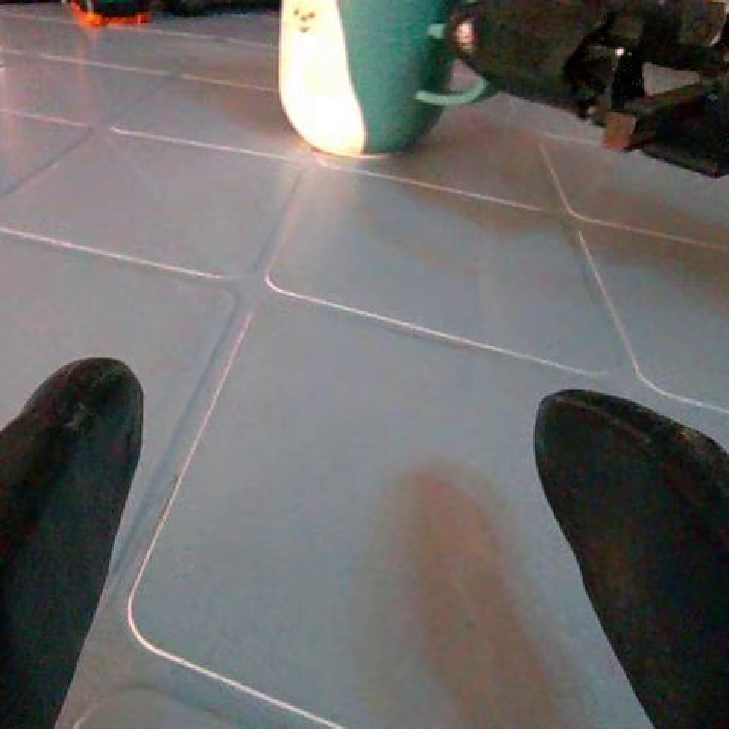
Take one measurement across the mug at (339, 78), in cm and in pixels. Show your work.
Actual span ≈ 7.0 cm
Edge pixels: (280, 78), (448, 78)
Span in pixels = 448 - 280 = 168 px
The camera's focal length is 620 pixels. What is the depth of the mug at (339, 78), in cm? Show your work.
Depth = focal length × actual span / span in pixels = 620 × 7.0 / 168 = 25.8 cm
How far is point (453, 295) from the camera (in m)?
0.185
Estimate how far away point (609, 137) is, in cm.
17.6
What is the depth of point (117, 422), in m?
0.090
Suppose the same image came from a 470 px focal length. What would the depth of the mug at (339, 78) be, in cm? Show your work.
Depth = focal length × actual span / span in pixels = 470 × 7.0 / 168 = 19.6 cm
